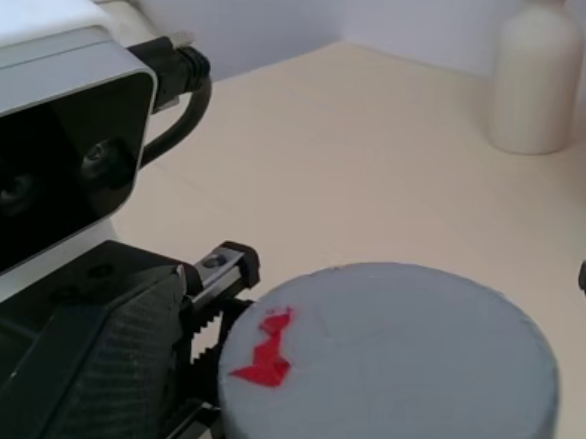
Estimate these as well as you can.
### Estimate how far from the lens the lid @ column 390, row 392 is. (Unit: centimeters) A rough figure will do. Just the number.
7

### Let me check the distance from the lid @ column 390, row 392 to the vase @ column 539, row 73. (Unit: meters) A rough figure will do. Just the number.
0.48

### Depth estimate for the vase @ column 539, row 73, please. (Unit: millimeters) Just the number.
486

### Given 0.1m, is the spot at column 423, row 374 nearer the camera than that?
Yes.

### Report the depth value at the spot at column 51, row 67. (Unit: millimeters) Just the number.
103

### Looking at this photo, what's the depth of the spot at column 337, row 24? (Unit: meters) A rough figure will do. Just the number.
0.84

